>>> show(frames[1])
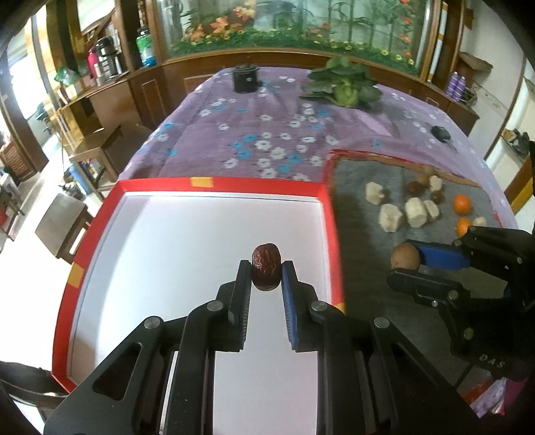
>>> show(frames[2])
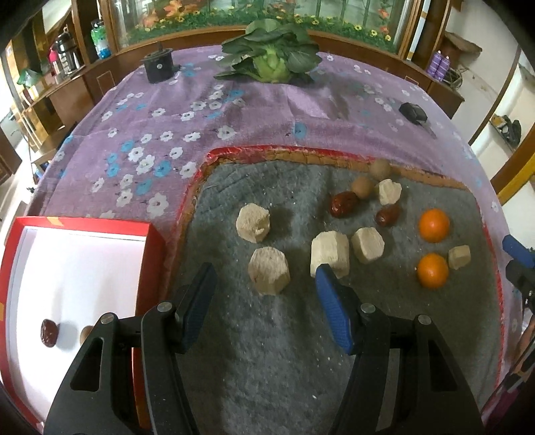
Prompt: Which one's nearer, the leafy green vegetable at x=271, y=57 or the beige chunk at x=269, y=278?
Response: The beige chunk.

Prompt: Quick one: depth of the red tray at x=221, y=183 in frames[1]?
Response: Approximately 21.8 centimeters.

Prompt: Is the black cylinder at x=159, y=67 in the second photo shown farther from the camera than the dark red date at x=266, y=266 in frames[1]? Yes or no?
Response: Yes.

